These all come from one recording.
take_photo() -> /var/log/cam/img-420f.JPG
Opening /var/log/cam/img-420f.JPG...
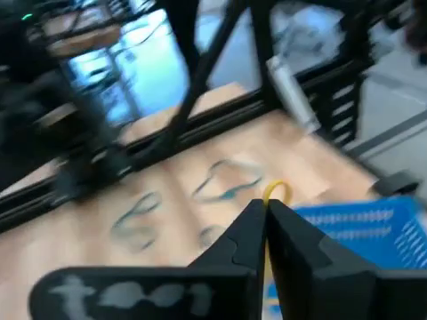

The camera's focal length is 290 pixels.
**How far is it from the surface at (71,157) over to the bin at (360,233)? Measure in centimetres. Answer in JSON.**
{"estimate_cm": 43.6}

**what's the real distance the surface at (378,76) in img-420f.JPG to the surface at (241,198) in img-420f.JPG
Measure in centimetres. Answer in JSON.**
{"estimate_cm": 228.7}

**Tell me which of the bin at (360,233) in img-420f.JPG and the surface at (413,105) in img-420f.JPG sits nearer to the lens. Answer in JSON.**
{"estimate": "bin at (360,233) in img-420f.JPG"}

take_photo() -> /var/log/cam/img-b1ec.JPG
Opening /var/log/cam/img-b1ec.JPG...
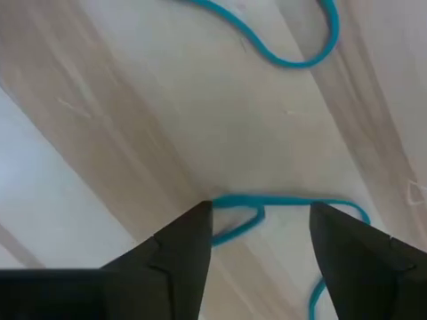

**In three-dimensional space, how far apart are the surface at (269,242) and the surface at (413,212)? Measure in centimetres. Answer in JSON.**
{"estimate_cm": 6.5}

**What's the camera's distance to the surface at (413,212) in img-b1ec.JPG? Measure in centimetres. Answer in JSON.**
{"estimate_cm": 11.8}

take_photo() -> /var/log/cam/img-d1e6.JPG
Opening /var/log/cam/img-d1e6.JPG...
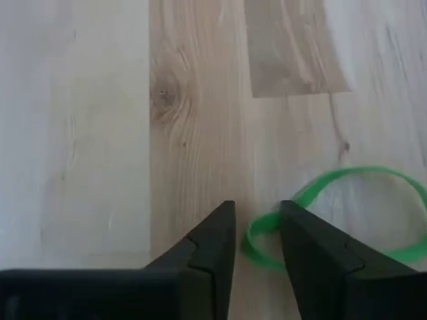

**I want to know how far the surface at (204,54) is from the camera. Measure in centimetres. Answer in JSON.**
{"estimate_cm": 10.5}

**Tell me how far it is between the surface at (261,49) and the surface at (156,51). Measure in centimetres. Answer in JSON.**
{"estimate_cm": 3.8}

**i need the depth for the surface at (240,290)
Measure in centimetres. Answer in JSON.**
{"estimate_cm": 9.2}

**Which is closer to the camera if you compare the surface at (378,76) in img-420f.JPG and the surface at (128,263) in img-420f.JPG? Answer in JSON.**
{"estimate": "surface at (128,263) in img-420f.JPG"}

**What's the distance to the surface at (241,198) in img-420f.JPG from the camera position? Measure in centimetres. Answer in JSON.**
{"estimate_cm": 42.1}

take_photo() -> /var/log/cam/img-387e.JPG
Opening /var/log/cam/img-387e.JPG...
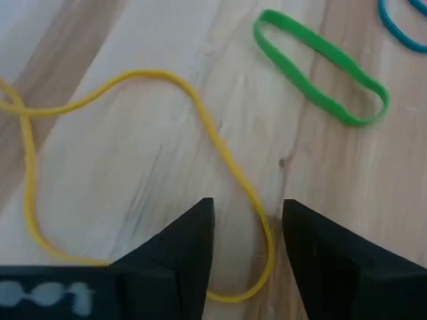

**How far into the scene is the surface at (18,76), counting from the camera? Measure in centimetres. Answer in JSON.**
{"estimate_cm": 12.7}

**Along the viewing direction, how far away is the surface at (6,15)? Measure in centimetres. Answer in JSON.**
{"estimate_cm": 13.8}

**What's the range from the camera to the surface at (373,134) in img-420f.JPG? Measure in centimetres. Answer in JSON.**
{"estimate_cm": 167.6}

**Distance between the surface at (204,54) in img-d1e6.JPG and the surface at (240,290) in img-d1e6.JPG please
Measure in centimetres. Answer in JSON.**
{"estimate_cm": 8.2}

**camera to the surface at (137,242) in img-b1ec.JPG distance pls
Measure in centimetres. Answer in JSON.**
{"estimate_cm": 12.1}

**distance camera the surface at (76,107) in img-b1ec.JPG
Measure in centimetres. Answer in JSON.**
{"estimate_cm": 10.3}

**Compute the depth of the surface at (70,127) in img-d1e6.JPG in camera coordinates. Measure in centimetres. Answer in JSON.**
{"estimate_cm": 10.5}

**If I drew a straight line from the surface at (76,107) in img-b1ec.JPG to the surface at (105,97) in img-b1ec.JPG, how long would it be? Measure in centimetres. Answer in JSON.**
{"estimate_cm": 1.1}

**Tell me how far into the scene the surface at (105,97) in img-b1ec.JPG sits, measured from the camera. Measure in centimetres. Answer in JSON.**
{"estimate_cm": 10.2}

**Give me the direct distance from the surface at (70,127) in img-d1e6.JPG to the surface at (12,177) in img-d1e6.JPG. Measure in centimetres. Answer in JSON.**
{"estimate_cm": 2.6}

